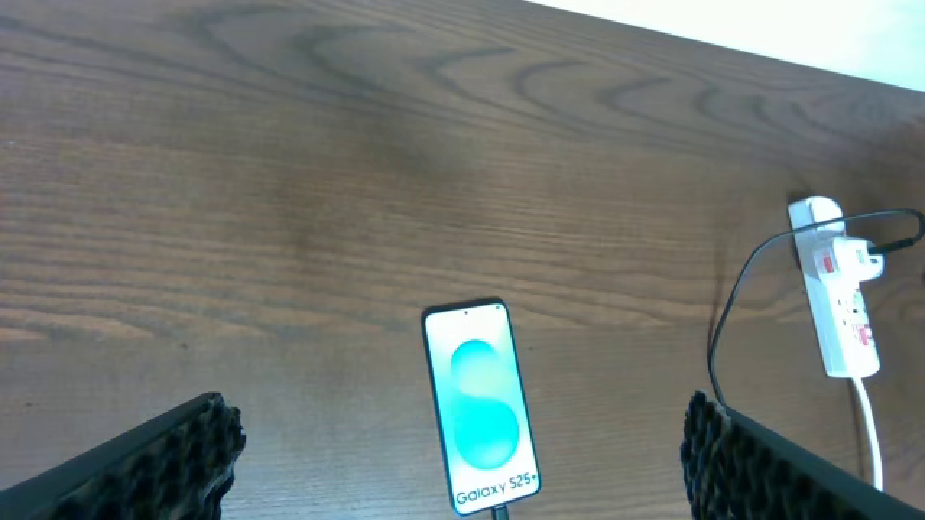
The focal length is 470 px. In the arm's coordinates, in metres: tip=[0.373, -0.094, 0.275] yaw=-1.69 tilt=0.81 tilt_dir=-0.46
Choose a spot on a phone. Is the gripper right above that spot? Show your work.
Phone: pixel (480, 402)
Spot straight below the gripper: (338, 406)
Error right in the image ≈ 0.110 m
Error up in the image ≈ 0.004 m
Image right, in the arm's axes = (cos(yaw), sin(yaw)) = (cos(-1.69), sin(-1.69)) = (-0.119, -0.993)
Image up, in the arm's axes = (-sin(yaw), cos(yaw)) = (0.993, -0.119)
Move = error right × image right + error up × image up = 0.110 × (-0.119, -0.993) + 0.004 × (0.993, -0.119) = (-0.009, -0.110) m
Goal = tip + move = (0.373, -0.094) + (-0.009, -0.110) = (0.364, -0.204) m
Length of the move = √((-0.009)² + (-0.110)²) = 0.110 m
Lined up (within 0.02 m)? 0.110 ≥ 0.02, so no
